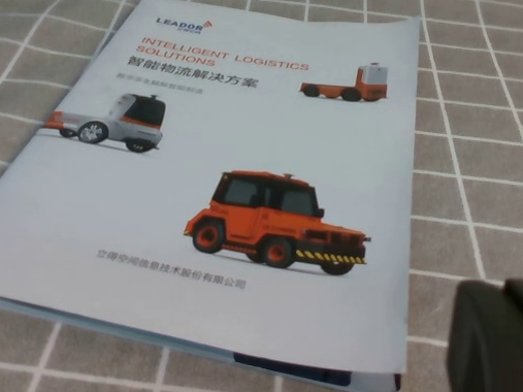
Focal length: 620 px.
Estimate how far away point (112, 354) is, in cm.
26.8
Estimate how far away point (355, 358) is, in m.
0.271
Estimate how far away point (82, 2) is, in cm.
49.5
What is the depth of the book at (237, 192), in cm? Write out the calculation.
Actual span: about 22.1 cm
Edge pixels: (4, 174), (409, 206)
Apparent span = sqrt((409 - 4)^2 + (206 - 174)^2) = 406 px
Depth = focal length * actual span / apparent span = 620 * 22.1 / 406 = 33.7 cm
